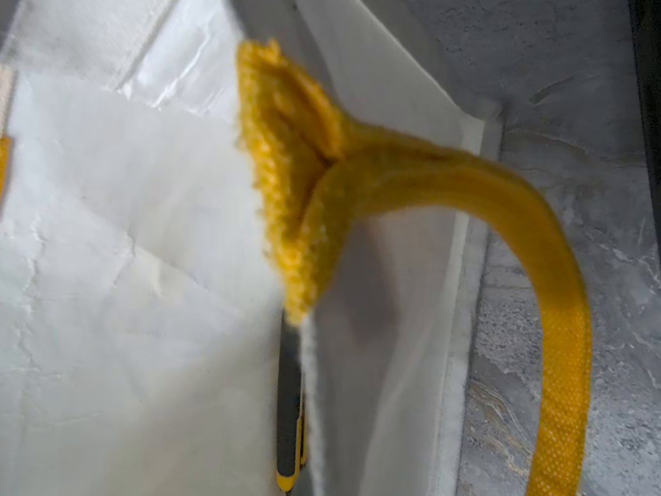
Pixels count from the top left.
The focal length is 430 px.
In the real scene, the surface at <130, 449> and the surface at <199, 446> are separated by 4.5 centimetres, point to point.
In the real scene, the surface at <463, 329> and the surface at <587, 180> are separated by 10.7 centimetres, point to point.
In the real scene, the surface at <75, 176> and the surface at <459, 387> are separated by 23.7 centimetres, point to point.
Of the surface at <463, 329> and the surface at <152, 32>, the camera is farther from the surface at <463, 329>.
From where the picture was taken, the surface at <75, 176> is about 19.1 centimetres away.
